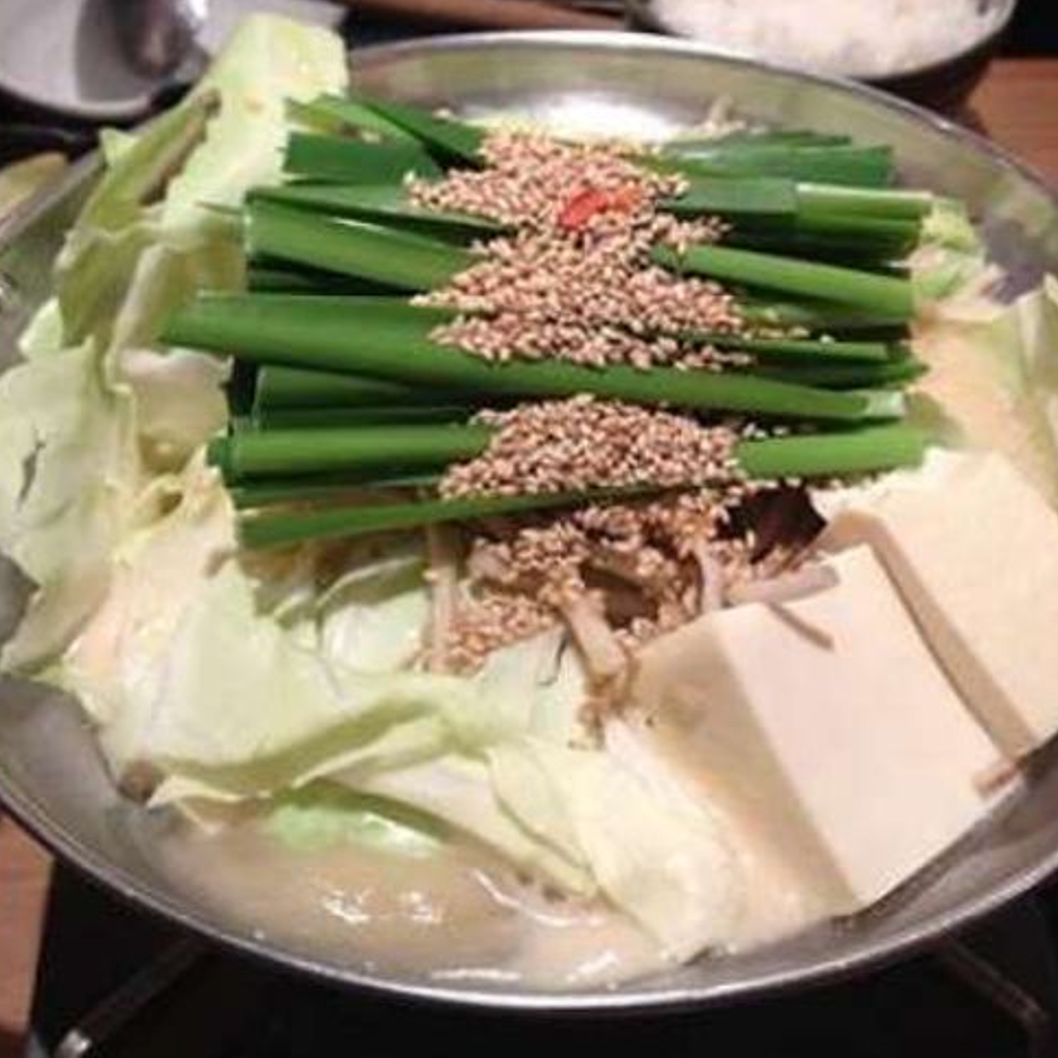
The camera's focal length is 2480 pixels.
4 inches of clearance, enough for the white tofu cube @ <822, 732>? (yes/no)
yes
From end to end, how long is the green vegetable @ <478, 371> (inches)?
around 5.6 inches
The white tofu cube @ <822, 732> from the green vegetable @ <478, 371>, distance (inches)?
around 4.0 inches
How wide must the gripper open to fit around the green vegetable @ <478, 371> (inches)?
around 0.3 inches
